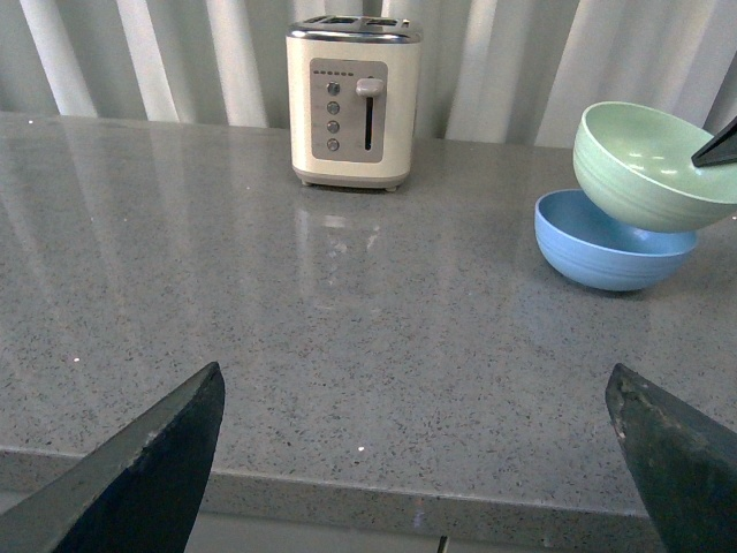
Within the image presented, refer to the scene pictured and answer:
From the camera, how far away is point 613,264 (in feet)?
1.169

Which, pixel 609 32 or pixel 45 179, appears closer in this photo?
pixel 45 179

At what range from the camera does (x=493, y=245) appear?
1.540ft

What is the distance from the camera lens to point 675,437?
0.080 m

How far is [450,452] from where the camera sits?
0.257 meters

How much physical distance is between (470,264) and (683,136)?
0.218 metres

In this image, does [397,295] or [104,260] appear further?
[104,260]

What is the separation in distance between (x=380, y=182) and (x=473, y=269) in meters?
0.188

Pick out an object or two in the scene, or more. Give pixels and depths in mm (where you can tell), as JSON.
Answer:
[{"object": "green bowl", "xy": [650, 168]}, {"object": "blue bowl", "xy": [606, 248]}, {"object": "toaster", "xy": [350, 104], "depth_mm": 501}]

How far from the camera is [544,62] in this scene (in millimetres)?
739

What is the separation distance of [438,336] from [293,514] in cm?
15.7

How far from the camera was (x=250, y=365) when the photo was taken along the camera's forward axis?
309mm

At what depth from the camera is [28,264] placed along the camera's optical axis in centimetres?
41.1

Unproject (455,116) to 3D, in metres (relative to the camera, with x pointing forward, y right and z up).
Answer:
(0.783, 0.149, 0.284)

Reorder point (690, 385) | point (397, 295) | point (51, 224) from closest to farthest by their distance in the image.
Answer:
1. point (690, 385)
2. point (397, 295)
3. point (51, 224)

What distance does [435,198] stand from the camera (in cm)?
57.2

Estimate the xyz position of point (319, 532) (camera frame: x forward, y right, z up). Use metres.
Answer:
(0.253, -0.027, -0.138)

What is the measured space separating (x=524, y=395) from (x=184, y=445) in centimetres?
25.5
